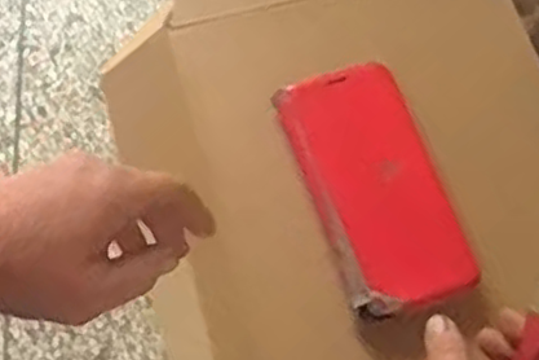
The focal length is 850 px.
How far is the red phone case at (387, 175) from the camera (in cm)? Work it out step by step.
Endpoints: (331, 71), (423, 307)
True size ≈ 16.6 cm
Size in the image = √((423 - 331)² + (307 - 71)²) = 253 px
Distance from the camera = focal length × true size / size in the image = 850 × 16.6 / 253 = 55.8 cm
